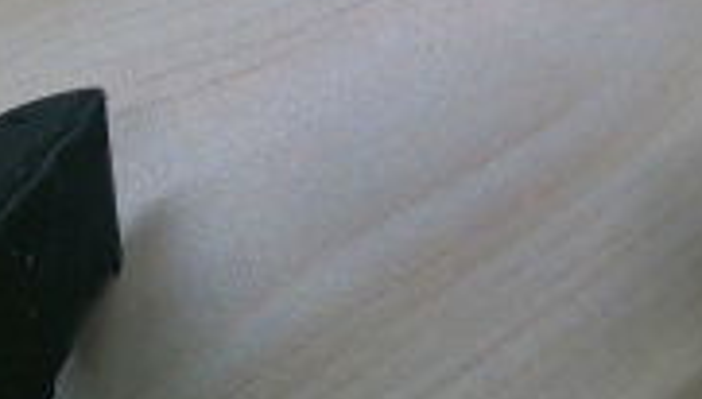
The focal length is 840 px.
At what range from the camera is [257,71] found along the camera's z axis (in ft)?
0.399

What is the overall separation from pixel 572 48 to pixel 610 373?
0.047m

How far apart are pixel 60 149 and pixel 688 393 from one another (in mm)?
80

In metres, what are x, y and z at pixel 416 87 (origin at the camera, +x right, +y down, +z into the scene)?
(0.010, -0.016, 0.121)

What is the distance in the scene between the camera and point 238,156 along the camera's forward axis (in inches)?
4.61

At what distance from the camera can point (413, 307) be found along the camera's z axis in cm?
11.0

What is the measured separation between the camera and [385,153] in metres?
0.117

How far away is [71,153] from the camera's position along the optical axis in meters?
0.080

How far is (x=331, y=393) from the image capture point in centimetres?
10.6

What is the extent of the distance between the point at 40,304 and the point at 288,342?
1.58 inches

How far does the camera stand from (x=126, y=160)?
0.383ft

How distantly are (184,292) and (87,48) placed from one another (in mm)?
40

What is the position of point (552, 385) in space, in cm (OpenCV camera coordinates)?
(2.5, 2.3, 10.7)

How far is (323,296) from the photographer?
0.110 metres

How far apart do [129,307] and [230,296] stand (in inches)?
0.50

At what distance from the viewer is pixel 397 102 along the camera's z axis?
0.120 m

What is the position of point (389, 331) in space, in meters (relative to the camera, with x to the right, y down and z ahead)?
(0.005, 0.016, 0.109)
